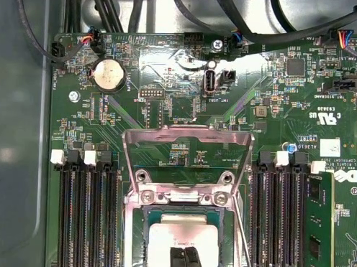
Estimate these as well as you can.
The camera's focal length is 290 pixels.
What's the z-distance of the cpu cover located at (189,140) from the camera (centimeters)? 18.7
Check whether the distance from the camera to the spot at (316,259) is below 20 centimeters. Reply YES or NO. YES
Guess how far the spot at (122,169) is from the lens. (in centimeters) 18.5
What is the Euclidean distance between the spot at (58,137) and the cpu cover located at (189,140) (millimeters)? 88
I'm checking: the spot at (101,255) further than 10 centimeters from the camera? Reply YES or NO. YES
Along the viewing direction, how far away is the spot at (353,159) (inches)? 7.4
